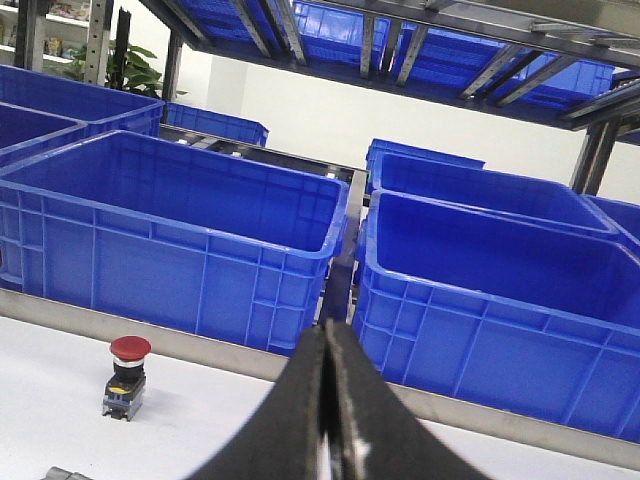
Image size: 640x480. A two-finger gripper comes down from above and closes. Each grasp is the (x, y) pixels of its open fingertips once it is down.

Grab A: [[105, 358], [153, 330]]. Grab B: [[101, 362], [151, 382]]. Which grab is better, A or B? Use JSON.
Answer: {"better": "B", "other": "slips"}

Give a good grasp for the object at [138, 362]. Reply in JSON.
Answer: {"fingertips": [[95, 372], [158, 373]]}

